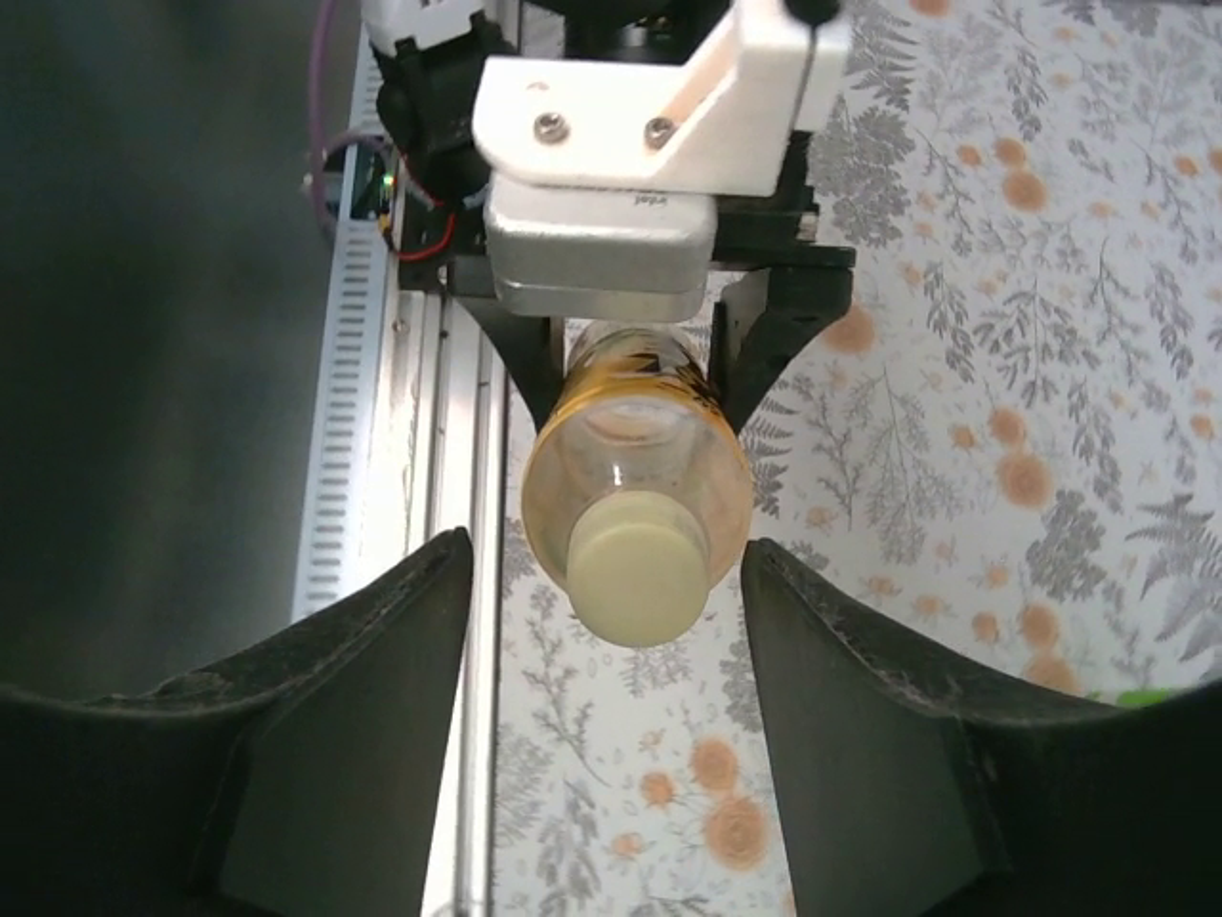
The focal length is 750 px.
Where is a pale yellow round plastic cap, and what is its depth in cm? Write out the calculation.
Location: (638, 549)
Opposite edges: (636, 491), (636, 646)
Size in pixels = 646 − 491 = 155 px
True size ≈ 3.2 cm
Distance from the camera = focal length × true size ÷ size in pixels = 750 × 3.2 ÷ 155 = 15.5 cm
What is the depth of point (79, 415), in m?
0.505
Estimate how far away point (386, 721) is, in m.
0.094
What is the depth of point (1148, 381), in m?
0.590
